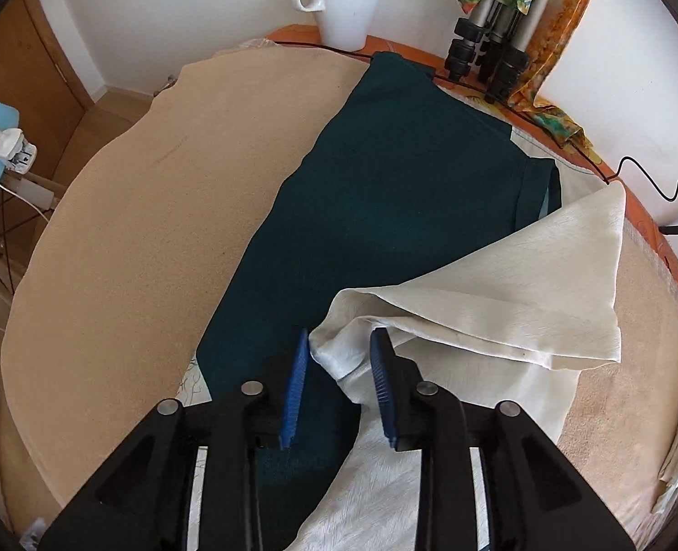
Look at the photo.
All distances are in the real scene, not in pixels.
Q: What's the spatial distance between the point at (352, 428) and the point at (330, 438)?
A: 0.5 inches
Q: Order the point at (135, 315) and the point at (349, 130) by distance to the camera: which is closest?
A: the point at (135, 315)
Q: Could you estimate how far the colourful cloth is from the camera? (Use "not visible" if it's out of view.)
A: 8.2 inches
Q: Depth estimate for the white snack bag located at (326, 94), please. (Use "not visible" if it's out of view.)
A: not visible
